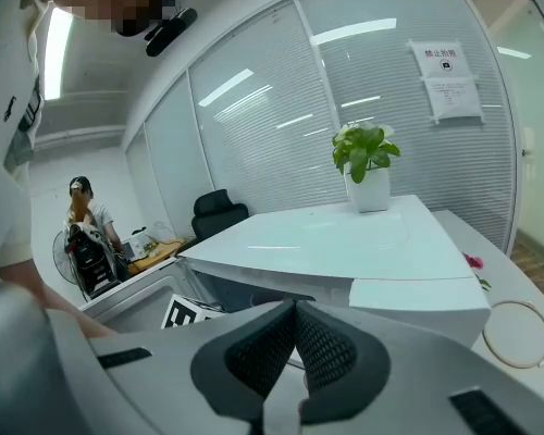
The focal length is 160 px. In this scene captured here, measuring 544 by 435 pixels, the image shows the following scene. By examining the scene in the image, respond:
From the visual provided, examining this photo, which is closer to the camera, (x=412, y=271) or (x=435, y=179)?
(x=412, y=271)

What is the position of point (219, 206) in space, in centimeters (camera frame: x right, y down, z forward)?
(-42.9, -9.2, 131.4)

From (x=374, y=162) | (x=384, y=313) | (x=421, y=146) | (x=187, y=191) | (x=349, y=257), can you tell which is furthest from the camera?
(x=187, y=191)

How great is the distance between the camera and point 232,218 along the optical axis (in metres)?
1.304

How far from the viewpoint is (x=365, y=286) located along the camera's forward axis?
0.105m

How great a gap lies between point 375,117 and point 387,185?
805 millimetres

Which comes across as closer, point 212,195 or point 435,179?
point 435,179

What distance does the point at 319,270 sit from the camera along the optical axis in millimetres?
145

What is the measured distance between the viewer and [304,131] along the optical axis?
3.051 ft

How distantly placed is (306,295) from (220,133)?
4.651 feet

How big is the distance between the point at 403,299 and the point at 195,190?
181.4 centimetres

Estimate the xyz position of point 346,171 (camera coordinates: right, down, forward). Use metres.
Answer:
(0.116, -0.073, 0.234)

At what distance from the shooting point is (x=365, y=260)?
13.3 centimetres

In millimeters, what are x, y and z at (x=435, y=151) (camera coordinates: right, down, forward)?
(866, -360, 586)

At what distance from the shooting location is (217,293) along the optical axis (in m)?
0.369

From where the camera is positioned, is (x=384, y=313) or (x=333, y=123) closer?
(x=384, y=313)

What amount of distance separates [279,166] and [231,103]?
0.650 m

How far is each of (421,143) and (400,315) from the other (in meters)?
1.009

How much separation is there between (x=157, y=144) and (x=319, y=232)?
93.69 inches

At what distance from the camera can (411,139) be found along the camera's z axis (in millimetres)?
639

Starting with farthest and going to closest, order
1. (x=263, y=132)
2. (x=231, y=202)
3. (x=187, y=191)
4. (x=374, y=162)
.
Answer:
(x=187, y=191) → (x=231, y=202) → (x=263, y=132) → (x=374, y=162)

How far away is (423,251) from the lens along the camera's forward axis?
110 mm

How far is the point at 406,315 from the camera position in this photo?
7.1 centimetres
